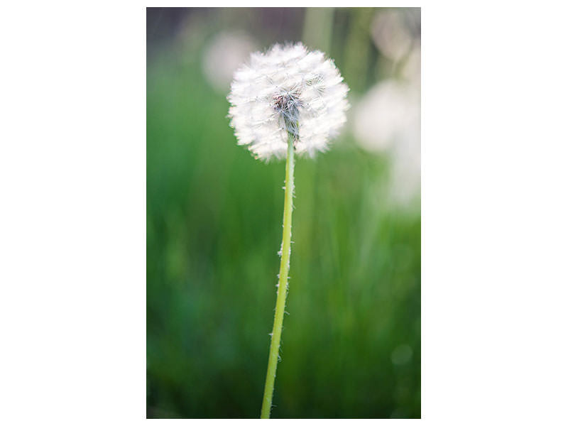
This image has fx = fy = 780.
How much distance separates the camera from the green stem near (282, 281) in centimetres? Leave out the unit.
28.9

